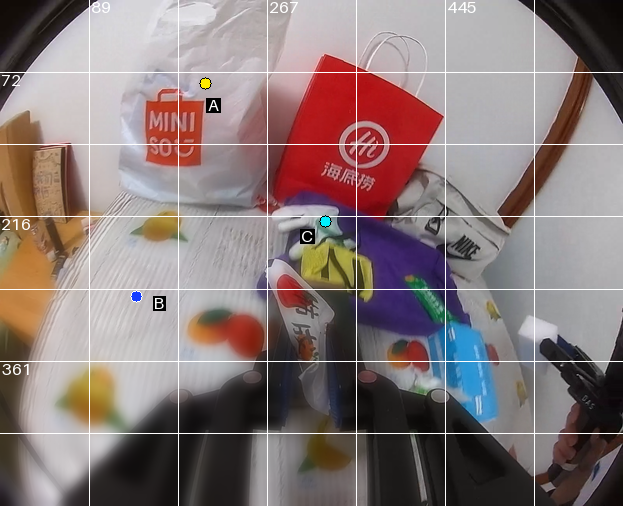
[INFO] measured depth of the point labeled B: 219 mm
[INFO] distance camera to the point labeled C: 354 mm
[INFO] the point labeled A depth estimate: 184 mm
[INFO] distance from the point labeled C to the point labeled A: 255 mm
